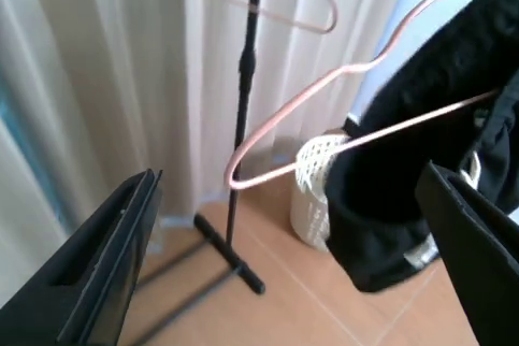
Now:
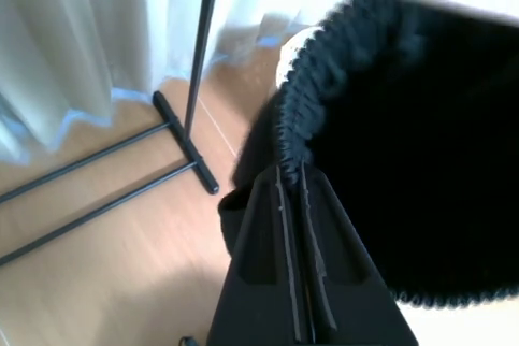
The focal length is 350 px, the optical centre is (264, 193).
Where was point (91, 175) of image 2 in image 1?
[150, 295]
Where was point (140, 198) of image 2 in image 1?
[195, 308]
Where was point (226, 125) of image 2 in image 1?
[258, 230]
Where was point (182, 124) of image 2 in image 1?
[223, 236]
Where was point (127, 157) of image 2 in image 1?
[179, 274]
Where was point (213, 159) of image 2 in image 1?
[253, 262]
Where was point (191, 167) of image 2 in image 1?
[236, 272]
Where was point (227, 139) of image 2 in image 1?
[261, 242]
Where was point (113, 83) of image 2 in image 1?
[161, 213]
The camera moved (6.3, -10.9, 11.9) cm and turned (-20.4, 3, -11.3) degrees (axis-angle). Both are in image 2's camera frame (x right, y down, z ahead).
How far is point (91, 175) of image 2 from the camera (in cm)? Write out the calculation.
Same point in image 1: (150, 295)
Lens distortion: small
Without the rotation = (150, 295) rotated by (20.4, -3, 11.3) degrees = (127, 143)
Disparity in x = 127 - 91 = 36 px
Pixels from centre = 127 - 264 = -137 px
Depth = (focal length × move right - pixels from centre × move ahead) / disparity = (350 × 6.3 - (-137) × 11.9) / 36 = (2205 - (-1630.3)) / 36 = 3835.3 / 36 = 106.5 cm
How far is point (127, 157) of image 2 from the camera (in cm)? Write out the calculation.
Same point in image 1: (179, 274)
Lens distortion: small
Without the rotation = (179, 274) rotated by (20.4, -3, 11.3) degrees = (158, 129)
Disparity in x = 158 - 127 = 31 px
Pixels from centre = 158 - 264 = -106 px
Depth = (focal length × move right - pixels from centre × move ahead) / disparity = (350 × 6.3 - (-106) × 11.9) / 31 = (2205 - (-1261.4)) / 31 = 3466.4 / 31 = 111.8 cm
